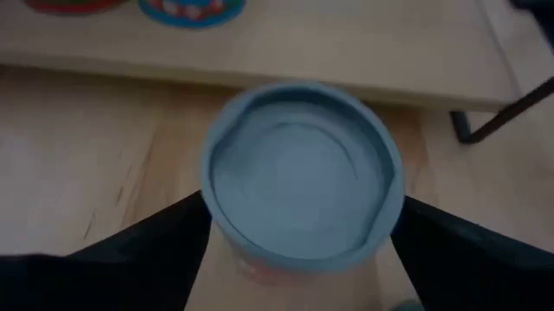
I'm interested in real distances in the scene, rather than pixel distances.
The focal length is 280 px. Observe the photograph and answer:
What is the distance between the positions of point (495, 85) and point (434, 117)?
0.046 metres

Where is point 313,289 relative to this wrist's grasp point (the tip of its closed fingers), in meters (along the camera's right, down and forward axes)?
(0.008, 0.051, 0.039)

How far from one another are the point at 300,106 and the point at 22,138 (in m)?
0.178

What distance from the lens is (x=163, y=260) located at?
2.70 inches

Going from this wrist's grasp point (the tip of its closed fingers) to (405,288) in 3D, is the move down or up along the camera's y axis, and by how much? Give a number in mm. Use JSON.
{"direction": "down", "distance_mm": 53}

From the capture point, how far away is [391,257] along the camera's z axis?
0.528 feet

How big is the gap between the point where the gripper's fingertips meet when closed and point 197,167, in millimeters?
88

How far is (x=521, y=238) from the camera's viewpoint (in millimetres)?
175

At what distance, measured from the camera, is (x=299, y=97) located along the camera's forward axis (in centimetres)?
9.9

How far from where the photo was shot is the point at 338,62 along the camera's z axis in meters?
0.165

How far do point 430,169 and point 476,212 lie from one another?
1.49 inches

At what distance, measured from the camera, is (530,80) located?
0.240 m

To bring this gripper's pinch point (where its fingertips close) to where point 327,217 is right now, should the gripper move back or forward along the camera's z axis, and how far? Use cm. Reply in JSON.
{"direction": "back", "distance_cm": 2.1}

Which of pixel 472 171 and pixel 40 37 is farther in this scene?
pixel 472 171

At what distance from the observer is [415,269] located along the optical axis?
0.288 feet

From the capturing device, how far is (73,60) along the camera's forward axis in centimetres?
14.9

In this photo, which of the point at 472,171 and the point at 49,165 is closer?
the point at 49,165

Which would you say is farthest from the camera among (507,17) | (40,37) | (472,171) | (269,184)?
(507,17)

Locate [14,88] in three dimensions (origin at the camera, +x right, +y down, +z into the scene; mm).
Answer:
(-175, -46, 184)

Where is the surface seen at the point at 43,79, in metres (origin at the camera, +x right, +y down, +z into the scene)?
(-0.160, -0.053, 0.189)

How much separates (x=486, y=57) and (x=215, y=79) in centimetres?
17.4

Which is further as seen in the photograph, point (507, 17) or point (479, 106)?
point (507, 17)

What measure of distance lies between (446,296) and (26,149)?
8.68 inches

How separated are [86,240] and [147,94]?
0.100m

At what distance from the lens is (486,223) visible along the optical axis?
177 mm

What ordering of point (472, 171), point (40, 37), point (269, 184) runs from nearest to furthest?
point (269, 184), point (40, 37), point (472, 171)

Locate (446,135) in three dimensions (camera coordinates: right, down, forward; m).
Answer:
(0.123, -0.017, 0.205)
